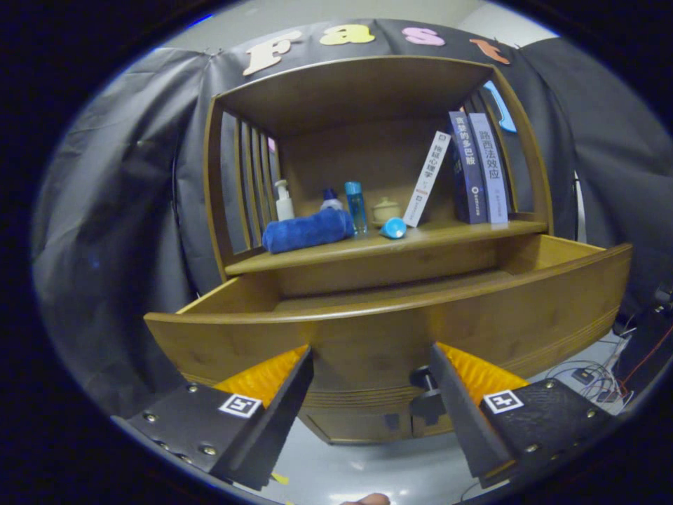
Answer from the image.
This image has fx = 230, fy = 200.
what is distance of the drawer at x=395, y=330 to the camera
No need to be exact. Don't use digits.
fourteen centimetres
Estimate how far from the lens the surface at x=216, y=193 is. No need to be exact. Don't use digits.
thirty-four centimetres
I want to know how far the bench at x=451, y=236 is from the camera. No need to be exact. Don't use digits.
twenty-eight centimetres
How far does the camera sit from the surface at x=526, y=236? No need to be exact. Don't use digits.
twenty-nine centimetres
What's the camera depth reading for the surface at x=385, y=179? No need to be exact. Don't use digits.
sixty centimetres
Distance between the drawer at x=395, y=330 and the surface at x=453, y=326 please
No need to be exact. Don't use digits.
four centimetres
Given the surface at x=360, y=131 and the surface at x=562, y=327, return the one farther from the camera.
the surface at x=360, y=131
